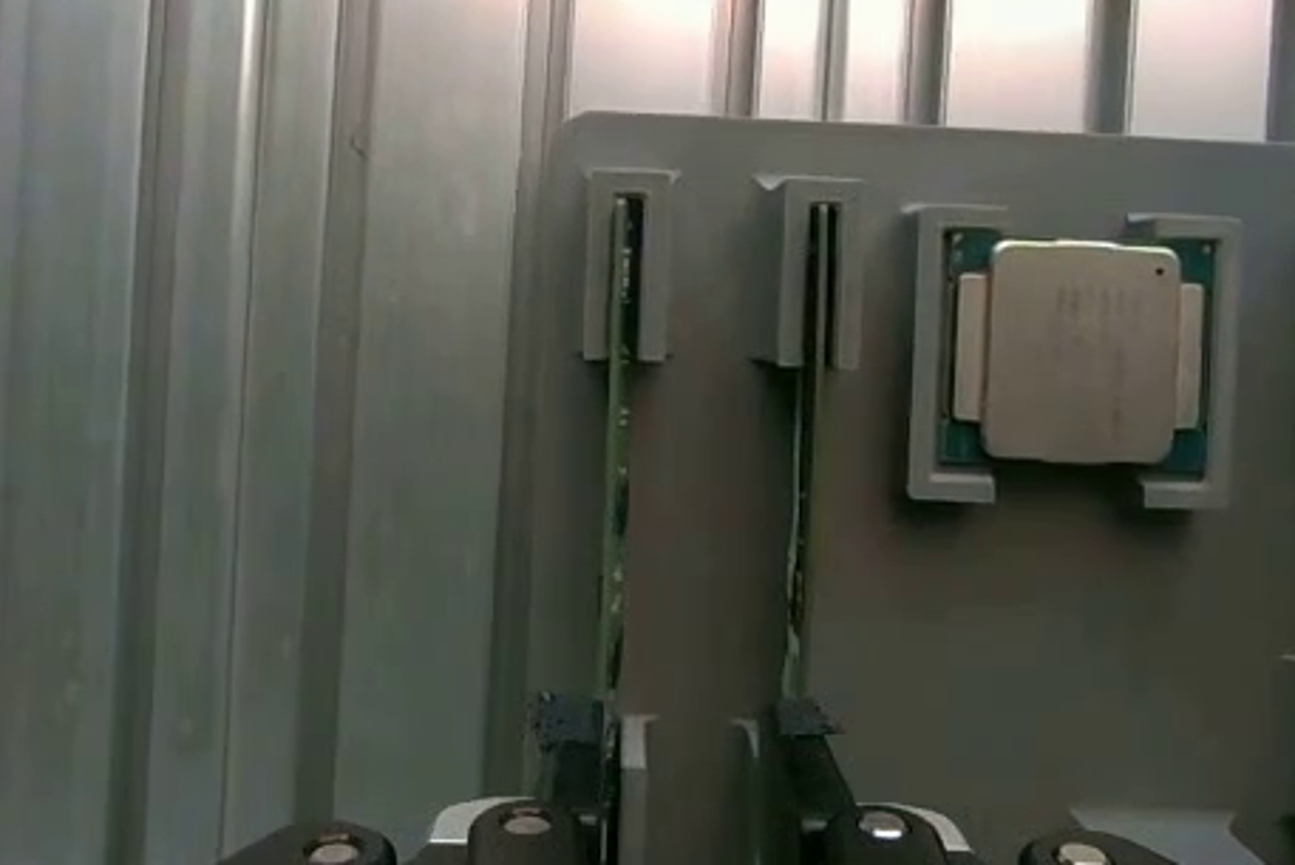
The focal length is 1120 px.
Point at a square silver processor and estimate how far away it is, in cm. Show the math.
Location: (1086, 316)
Endpoints: (1078, 464), (1084, 242)
Apparent span = sqrt((1084 - 1078)**2 + (464 - 242)**2) = 222 px
Actual span ~ 4.3 cm
Distance = focal length * actual span / apparent span = 1120 * 4.3 / 222 = 21.7 cm
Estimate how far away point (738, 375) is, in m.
0.23
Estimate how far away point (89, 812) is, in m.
0.23
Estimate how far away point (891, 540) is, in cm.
22.9
